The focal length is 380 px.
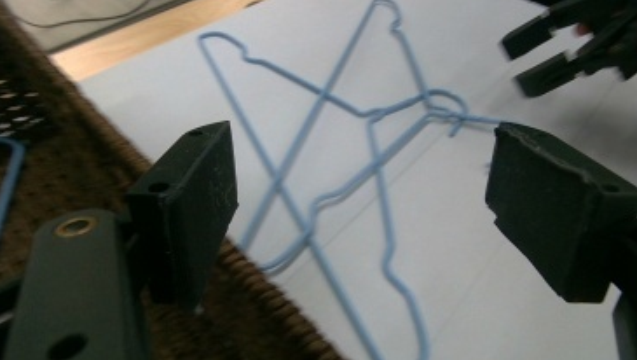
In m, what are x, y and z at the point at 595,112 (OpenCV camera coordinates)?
(0.273, -0.066, 0.356)

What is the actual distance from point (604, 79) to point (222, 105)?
400 millimetres

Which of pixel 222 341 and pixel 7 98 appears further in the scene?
pixel 7 98

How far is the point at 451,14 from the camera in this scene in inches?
18.50

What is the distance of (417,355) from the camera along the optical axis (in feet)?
0.715

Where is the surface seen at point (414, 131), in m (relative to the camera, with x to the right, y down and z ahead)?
(0.086, -0.043, 0.337)

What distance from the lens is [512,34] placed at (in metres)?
0.332

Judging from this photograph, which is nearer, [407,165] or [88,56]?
[407,165]

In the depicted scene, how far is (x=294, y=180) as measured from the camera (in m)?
0.300

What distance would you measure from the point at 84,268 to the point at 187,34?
42.6 cm

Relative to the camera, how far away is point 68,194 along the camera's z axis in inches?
11.20

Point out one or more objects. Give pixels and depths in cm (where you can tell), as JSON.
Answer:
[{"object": "crossed hangers", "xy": [318, 112]}, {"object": "basket", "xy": [58, 165], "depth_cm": 30.3}]

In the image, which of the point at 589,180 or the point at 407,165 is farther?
the point at 407,165

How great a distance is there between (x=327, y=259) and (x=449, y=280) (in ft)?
0.271

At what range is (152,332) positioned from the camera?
0.223 m

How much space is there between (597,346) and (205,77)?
385 millimetres

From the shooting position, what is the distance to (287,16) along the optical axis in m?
0.462

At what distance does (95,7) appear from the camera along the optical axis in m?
1.753
